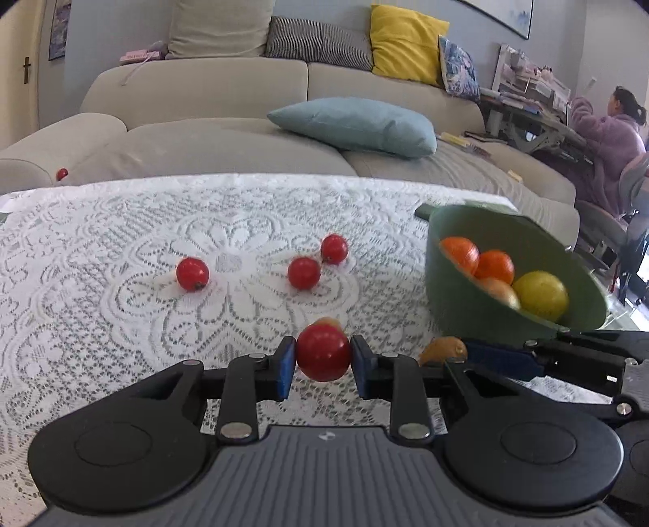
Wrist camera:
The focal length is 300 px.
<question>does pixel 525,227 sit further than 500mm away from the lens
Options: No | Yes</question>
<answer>No</answer>
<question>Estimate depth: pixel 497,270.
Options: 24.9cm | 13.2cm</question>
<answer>24.9cm</answer>
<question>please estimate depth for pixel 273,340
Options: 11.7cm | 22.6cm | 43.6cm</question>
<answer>22.6cm</answer>
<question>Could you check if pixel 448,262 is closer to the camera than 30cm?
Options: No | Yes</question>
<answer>Yes</answer>
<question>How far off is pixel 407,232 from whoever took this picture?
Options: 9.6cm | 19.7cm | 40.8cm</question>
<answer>40.8cm</answer>
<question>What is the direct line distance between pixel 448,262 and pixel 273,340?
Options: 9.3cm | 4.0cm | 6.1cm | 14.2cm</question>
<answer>14.2cm</answer>
